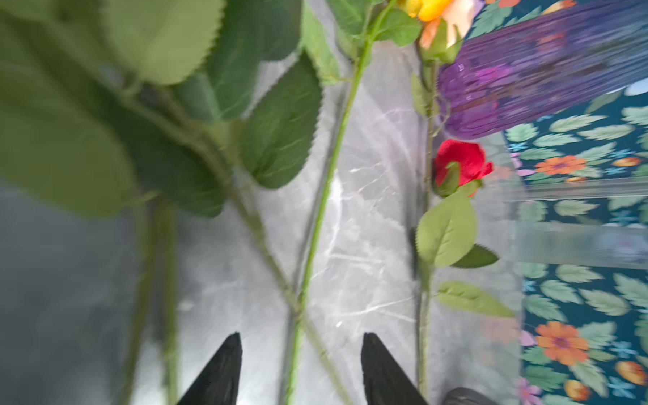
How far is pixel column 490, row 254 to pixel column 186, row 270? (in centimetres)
25.1

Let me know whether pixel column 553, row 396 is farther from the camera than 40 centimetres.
yep

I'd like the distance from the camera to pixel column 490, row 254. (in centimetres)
23.5

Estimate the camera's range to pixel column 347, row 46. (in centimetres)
19.0

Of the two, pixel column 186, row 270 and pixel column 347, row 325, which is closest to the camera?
pixel column 186, row 270

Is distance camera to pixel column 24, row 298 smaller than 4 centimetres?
nope

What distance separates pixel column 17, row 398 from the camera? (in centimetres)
6.8

